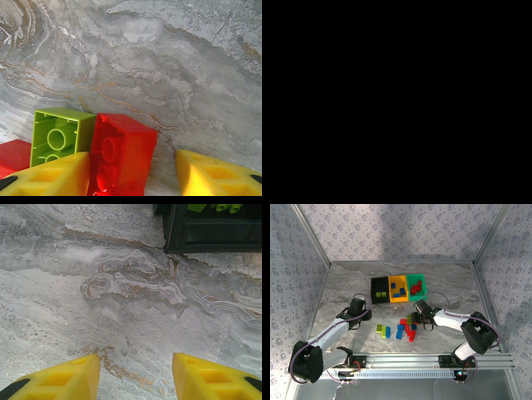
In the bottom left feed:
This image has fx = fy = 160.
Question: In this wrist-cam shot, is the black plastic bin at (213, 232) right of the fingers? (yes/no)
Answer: yes

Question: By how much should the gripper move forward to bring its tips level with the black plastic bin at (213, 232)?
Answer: The black plastic bin at (213, 232) lies ahead of the gripper tips, along the gripper axis, by 7.7 cm.

